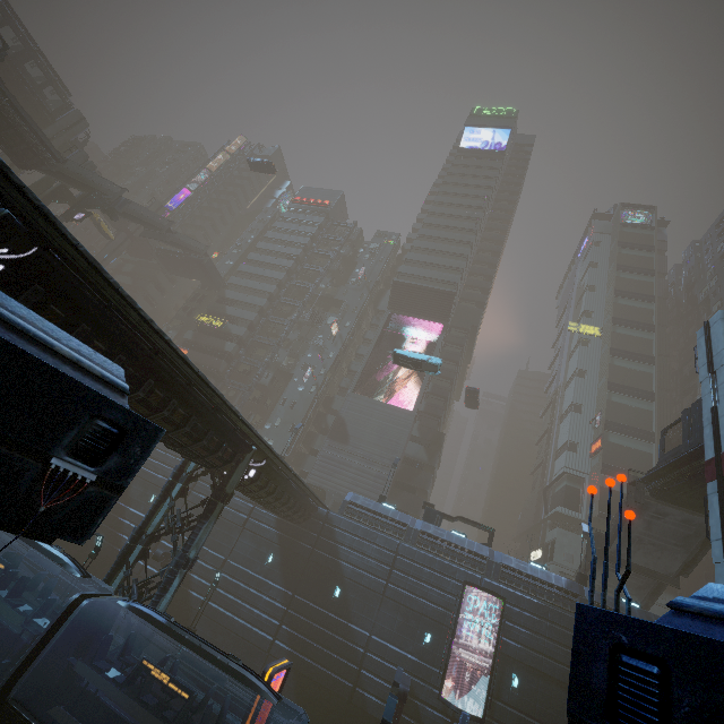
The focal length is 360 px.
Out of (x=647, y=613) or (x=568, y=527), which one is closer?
(x=647, y=613)

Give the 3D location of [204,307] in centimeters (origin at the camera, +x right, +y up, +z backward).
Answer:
(-2656, 924, -6094)

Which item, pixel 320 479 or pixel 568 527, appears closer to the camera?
pixel 320 479

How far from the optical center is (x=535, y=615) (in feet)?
77.8

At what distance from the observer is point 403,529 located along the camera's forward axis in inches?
1102

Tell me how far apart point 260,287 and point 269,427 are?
2348 cm

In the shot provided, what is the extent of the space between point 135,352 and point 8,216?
405 cm

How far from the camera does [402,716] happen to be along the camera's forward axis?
2173 centimetres

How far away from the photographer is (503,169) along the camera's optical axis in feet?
240

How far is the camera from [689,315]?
6850 cm

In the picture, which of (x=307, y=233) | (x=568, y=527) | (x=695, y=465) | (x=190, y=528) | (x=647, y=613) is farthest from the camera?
(x=307, y=233)

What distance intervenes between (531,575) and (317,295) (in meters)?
47.7

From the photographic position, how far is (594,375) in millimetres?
53406

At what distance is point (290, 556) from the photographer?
2753 cm

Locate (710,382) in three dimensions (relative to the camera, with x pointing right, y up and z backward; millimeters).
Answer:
(17353, -1041, -18000)

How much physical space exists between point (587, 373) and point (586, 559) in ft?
106

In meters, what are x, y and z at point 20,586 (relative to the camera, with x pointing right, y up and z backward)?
(-11.94, -7.86, -12.67)

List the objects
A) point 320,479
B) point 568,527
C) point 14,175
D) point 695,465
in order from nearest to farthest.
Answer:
point 14,175
point 695,465
point 320,479
point 568,527

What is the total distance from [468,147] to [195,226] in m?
56.7

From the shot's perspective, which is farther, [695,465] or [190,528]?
[695,465]

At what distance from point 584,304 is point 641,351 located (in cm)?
1237

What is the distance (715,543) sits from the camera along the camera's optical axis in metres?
15.0

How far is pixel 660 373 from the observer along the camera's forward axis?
5222cm
